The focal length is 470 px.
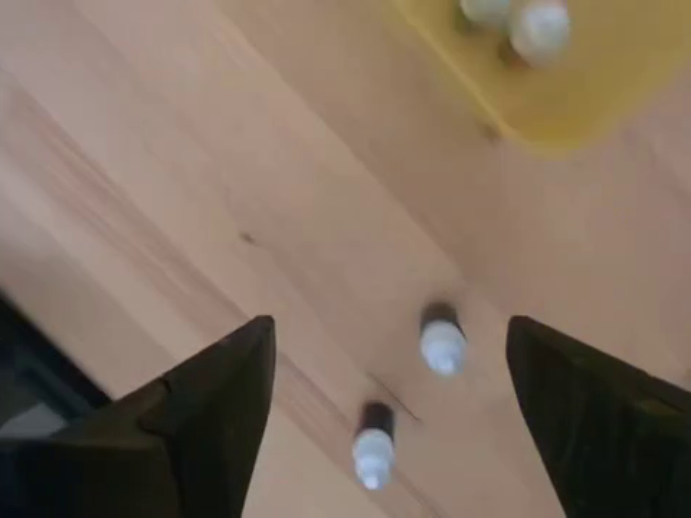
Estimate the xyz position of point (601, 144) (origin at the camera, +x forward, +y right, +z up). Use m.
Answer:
(0.194, 0.109, 0.049)

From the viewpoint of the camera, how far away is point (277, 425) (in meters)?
0.246

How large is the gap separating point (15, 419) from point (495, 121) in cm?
28.5

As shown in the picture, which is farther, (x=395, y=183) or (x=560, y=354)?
(x=395, y=183)

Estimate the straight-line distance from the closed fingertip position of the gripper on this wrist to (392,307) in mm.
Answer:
114

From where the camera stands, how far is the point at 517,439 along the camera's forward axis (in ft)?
0.754

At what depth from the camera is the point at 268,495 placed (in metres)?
0.257

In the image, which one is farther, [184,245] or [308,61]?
[184,245]

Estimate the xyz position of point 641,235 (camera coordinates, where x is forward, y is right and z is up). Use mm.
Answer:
(200, 130, 10)

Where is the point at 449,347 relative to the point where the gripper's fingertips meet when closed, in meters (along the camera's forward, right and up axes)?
(0.073, 0.028, -0.016)

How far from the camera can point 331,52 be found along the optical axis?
200 mm

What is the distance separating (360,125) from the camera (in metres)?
0.206

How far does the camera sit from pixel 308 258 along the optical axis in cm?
22.3

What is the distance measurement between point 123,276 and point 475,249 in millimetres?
175

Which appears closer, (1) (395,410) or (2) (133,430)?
(2) (133,430)

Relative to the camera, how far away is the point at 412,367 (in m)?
0.228

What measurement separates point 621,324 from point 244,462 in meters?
0.194

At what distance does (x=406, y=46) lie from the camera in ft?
0.641

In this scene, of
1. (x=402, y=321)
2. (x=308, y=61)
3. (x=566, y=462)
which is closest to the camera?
(x=566, y=462)

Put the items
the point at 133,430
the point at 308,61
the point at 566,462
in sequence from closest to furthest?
the point at 133,430, the point at 566,462, the point at 308,61

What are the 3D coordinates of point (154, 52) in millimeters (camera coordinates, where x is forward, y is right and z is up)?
(211, -86, 93)

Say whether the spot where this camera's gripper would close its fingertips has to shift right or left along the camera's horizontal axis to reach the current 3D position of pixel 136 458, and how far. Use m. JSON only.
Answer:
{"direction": "left", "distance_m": 0.035}

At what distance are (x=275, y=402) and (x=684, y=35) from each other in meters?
0.245

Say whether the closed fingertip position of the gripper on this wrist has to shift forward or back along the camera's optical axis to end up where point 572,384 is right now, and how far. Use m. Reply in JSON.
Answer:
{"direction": "back", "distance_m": 0.026}

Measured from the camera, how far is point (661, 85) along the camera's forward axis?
0.185 meters

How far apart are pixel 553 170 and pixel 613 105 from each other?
35 mm

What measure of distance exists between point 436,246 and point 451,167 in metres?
0.036
